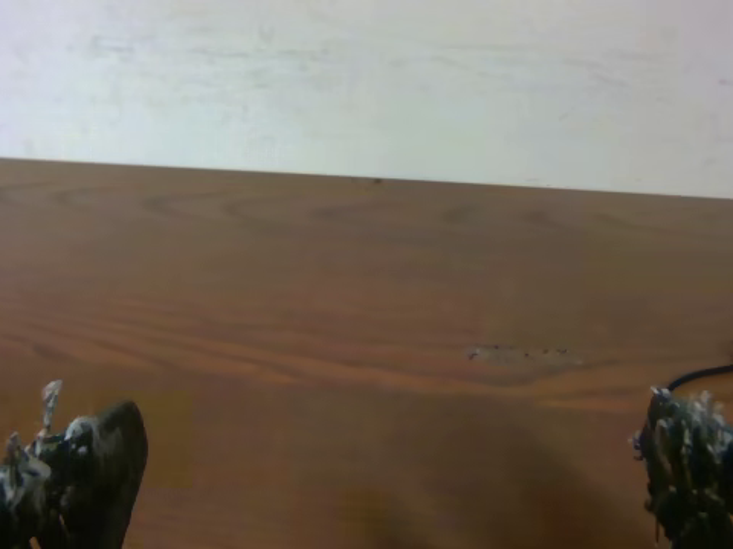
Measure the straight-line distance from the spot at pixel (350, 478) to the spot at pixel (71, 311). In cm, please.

26.4 cm

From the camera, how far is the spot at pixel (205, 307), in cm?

39.3 cm

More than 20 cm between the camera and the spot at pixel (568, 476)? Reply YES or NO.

YES

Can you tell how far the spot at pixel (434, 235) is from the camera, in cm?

48.4 cm

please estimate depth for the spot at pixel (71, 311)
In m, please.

0.389 m

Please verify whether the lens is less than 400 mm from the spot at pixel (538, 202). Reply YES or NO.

NO

